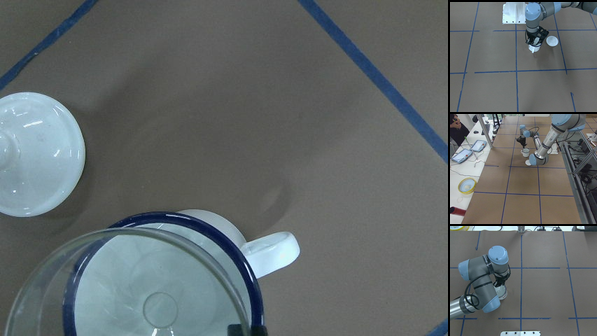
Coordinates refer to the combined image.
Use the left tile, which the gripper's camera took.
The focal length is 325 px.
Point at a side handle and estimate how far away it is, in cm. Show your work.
Location: (273, 252)
Edges: (265, 236), (279, 269)
Apparent span = √((279 - 265)² + (269 - 236)²) = 36 px
True span ≈ 2.2 cm
Depth = focal length × true span / apparent span = 325 × 2.2 / 36 = 19.9 cm
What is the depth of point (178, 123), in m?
0.278
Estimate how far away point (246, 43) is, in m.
0.274
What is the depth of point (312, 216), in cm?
26.2
